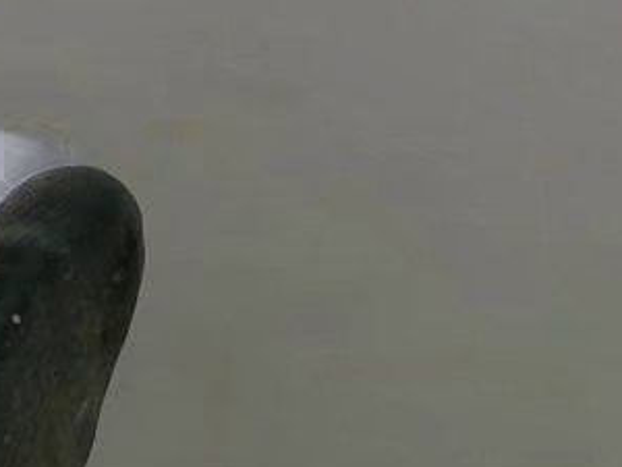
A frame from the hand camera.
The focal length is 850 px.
Prompt: Find the distance between the spot at x=81, y=187 and the camera.
Response: 3.8 inches

Prompt: So which is further, the spot at x=386, y=21 or the spot at x=50, y=304?
Response: the spot at x=386, y=21

Prompt: From the camera, how far is the spot at x=46, y=183?
Response: 3.8 inches

Prompt: is the spot at x=409, y=19 further away than 40 inches from cam
Response: nope

Prompt: distance from camera to the spot at x=115, y=194?
Response: 3.9 inches

Prompt: What distance is the spot at x=117, y=239 from the camera at?
Response: 3.7 inches

Prompt: How far apart are the spot at x=115, y=194 and the spot at x=46, y=183 in real space, point to point?
Response: 0.3 inches

